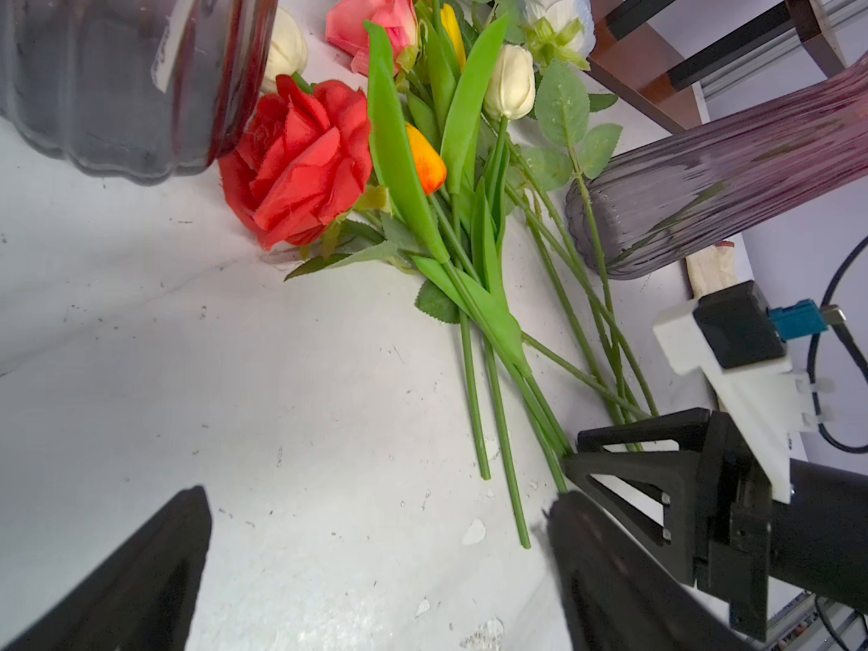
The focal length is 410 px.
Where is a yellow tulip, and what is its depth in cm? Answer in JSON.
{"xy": [429, 164], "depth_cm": 22.7}
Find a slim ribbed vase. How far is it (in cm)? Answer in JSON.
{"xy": [701, 184], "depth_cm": 29.1}
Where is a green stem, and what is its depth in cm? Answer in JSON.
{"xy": [490, 356], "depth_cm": 26.3}
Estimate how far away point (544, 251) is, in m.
0.33
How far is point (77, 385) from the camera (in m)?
0.15
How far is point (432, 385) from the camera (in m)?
0.24
